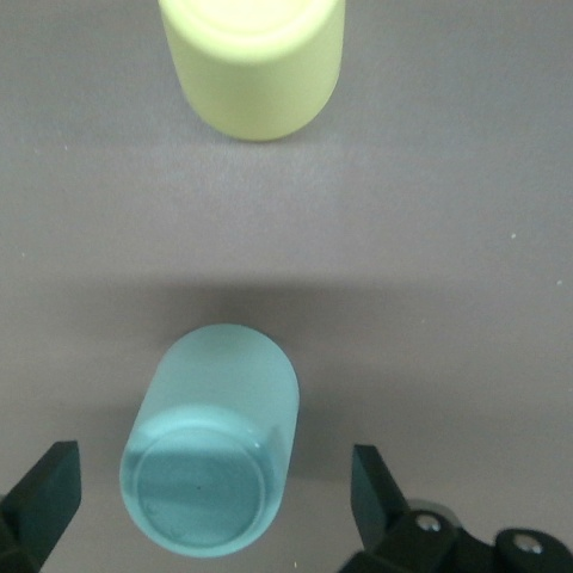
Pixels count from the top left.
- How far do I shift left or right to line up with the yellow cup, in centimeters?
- Right: 1.2 centimeters.
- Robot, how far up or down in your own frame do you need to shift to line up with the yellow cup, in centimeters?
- Up: 13.0 centimeters.
